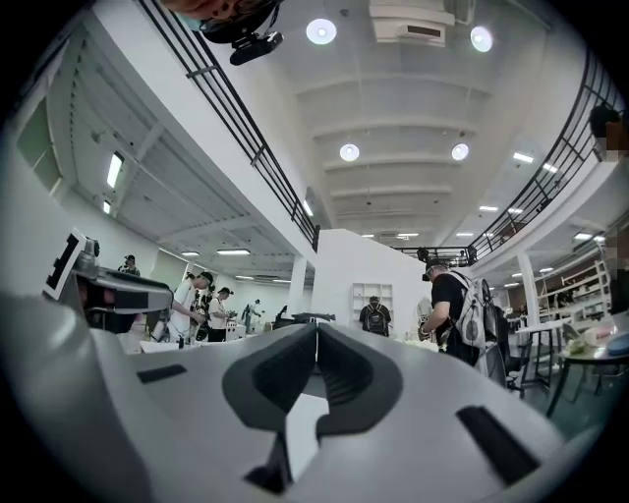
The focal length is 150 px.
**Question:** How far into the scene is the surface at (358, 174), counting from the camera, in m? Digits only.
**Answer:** 6.019

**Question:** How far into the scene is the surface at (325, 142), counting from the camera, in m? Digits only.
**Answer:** 4.895

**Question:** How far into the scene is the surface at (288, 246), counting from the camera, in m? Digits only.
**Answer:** 3.314

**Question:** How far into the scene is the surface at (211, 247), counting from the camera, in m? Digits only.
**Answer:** 4.531

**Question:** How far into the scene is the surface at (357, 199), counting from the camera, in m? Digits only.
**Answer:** 7.198

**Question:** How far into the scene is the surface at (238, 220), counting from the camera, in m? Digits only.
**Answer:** 2.774

